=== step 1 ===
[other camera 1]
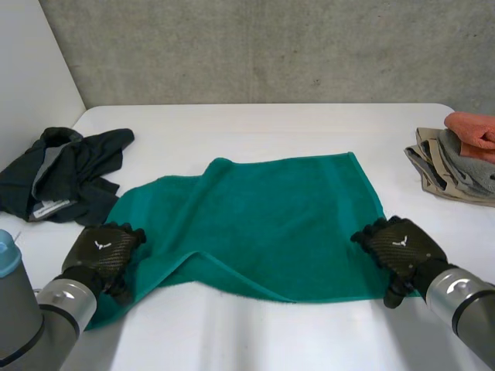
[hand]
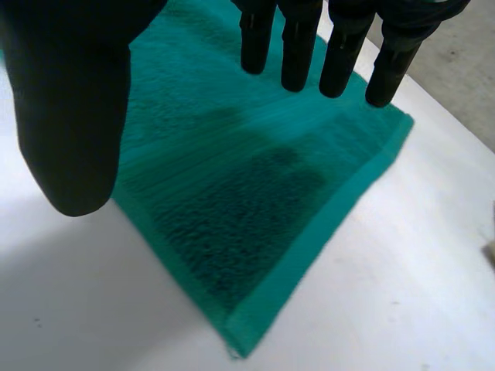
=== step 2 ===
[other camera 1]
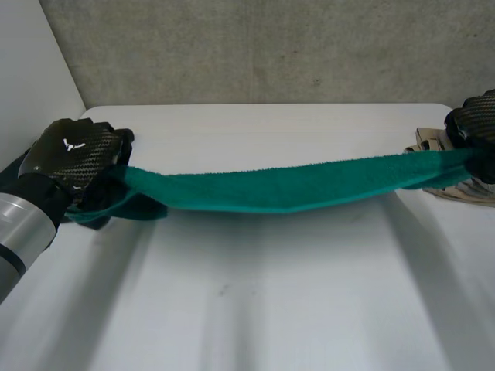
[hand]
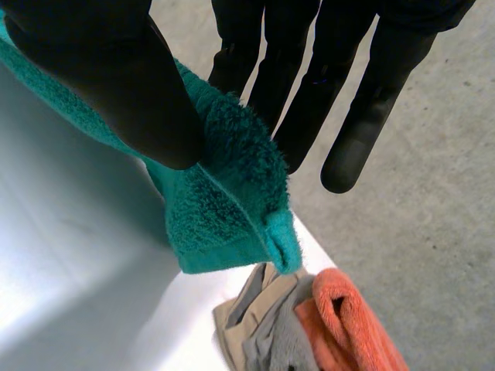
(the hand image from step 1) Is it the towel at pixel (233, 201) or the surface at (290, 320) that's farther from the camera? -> The towel at pixel (233, 201)
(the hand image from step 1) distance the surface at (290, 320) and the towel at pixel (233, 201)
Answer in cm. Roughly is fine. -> About 7 cm
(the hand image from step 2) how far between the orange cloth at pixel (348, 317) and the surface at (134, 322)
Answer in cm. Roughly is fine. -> About 22 cm
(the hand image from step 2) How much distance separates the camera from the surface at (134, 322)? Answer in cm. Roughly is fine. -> About 31 cm
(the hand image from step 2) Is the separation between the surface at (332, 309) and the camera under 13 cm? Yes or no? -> No
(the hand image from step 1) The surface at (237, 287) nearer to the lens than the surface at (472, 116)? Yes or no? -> Yes
